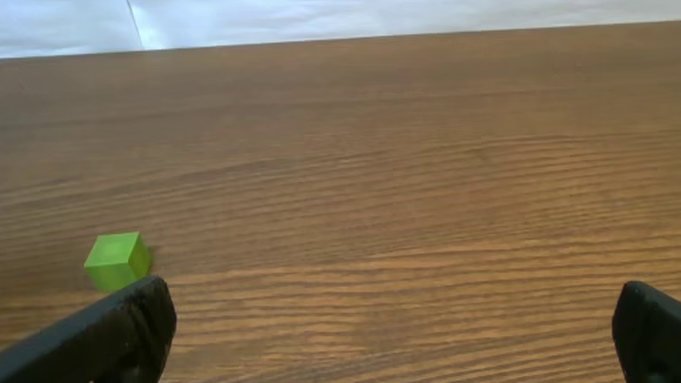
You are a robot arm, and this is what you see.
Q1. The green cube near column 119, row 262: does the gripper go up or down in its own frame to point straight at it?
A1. down

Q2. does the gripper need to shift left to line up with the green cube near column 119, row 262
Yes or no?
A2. Yes

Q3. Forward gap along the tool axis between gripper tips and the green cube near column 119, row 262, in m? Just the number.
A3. 0.146

